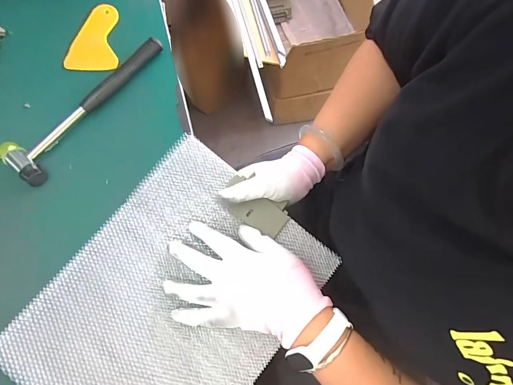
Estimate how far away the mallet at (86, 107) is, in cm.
40.5
